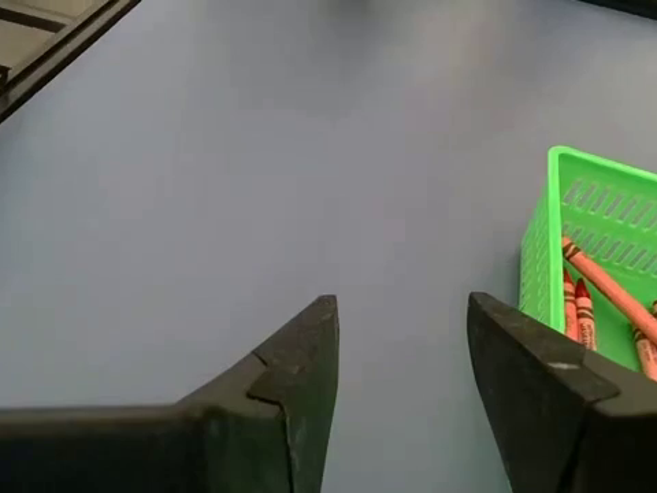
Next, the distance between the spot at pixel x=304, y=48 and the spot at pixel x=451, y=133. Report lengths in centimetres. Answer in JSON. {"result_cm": 12.9}
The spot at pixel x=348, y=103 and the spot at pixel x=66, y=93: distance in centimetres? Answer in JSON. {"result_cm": 17.1}
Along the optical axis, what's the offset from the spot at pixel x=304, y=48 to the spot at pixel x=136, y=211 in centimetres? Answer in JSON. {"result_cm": -10.6}
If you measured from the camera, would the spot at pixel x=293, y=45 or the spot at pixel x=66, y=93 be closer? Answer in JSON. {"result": "spot at pixel x=66, y=93"}
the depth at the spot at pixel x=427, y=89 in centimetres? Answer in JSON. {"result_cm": 31.9}
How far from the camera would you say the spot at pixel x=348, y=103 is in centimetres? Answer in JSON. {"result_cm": 29.8}
